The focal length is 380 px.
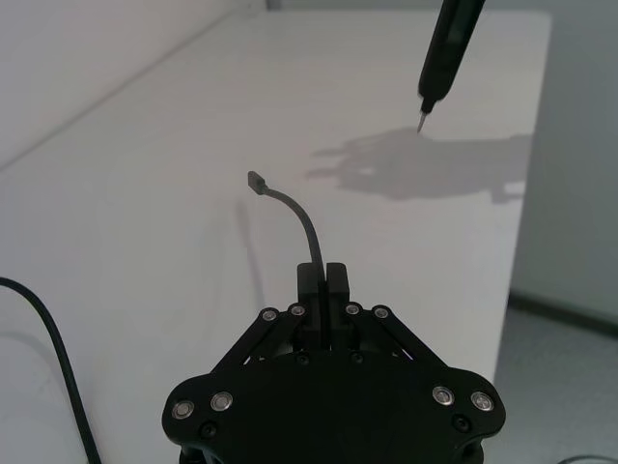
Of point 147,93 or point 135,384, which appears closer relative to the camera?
point 135,384

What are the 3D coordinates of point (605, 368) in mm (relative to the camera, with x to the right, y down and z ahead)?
(681, 309, 860)

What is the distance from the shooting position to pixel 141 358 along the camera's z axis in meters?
0.249

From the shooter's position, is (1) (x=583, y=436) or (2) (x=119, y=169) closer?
(2) (x=119, y=169)

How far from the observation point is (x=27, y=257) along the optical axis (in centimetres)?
32.8

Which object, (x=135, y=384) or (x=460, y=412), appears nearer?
(x=460, y=412)

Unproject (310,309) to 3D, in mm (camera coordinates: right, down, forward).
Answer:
(1, 31, 154)

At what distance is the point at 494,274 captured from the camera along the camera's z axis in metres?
0.258

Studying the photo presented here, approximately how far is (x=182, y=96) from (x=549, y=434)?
92.5cm

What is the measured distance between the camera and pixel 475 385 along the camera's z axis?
10.5cm

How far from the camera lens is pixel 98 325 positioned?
0.271m

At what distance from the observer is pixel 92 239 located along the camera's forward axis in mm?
342

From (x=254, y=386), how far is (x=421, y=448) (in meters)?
0.046

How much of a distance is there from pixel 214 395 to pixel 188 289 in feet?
0.650

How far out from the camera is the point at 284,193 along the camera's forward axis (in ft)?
1.157

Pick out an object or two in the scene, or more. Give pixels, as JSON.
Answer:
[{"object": "plug", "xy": [257, 181]}, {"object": "cable", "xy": [304, 217]}]

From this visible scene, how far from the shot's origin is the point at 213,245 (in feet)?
1.048

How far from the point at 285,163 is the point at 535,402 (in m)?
0.787
